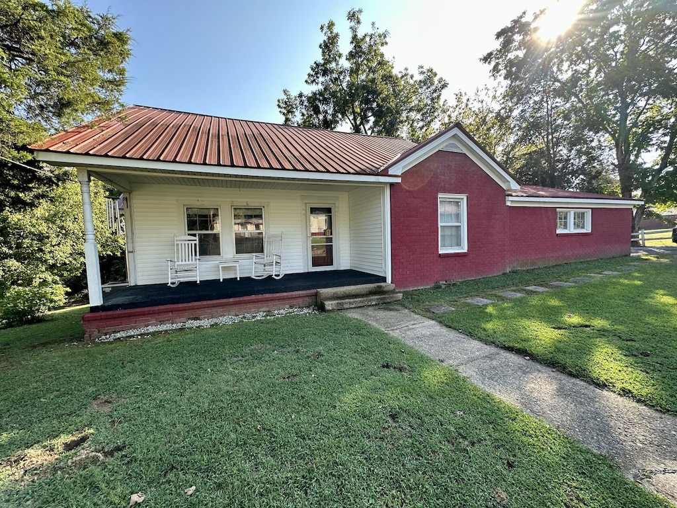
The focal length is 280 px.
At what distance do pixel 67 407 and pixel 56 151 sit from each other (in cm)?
374

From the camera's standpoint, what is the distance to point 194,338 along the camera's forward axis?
4406 mm

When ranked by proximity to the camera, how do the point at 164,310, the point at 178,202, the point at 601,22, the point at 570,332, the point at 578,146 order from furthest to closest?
the point at 578,146
the point at 601,22
the point at 178,202
the point at 164,310
the point at 570,332

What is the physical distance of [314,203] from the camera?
829cm

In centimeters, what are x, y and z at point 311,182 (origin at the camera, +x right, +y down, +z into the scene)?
(-57, -151, 596)

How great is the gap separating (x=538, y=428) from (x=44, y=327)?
902cm

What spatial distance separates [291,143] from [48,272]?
8165 mm

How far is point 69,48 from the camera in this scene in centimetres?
483

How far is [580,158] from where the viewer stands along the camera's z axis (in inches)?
891

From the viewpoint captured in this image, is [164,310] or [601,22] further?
[601,22]

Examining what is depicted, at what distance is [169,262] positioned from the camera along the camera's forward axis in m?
5.99

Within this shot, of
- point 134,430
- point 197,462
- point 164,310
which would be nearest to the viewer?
point 197,462

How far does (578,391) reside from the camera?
269cm

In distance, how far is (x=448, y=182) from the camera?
7527 mm

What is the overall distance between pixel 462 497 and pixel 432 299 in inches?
196

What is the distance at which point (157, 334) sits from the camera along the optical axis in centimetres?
473

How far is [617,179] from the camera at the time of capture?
910 inches

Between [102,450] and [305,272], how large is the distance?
6213mm

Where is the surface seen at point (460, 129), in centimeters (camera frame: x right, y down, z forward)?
(319, -324, 732)

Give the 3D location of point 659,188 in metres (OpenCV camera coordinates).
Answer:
(20.41, -4.18, 17.80)

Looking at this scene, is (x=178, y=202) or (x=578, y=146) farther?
(x=578, y=146)

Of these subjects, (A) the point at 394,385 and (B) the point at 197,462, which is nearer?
(B) the point at 197,462

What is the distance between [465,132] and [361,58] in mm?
16626
